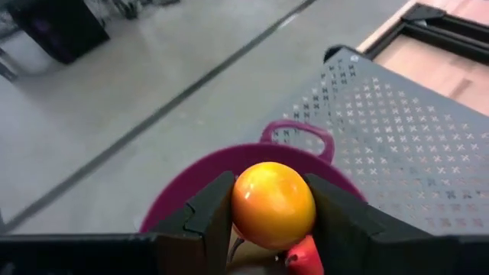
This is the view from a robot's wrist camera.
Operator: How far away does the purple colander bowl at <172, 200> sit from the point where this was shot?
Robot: 17.4 centimeters
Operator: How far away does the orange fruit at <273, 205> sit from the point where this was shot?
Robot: 7.6 centimeters
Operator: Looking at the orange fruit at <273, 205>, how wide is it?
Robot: 2.8 centimeters
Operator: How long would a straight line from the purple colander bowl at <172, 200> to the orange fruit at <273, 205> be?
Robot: 11.8 centimeters
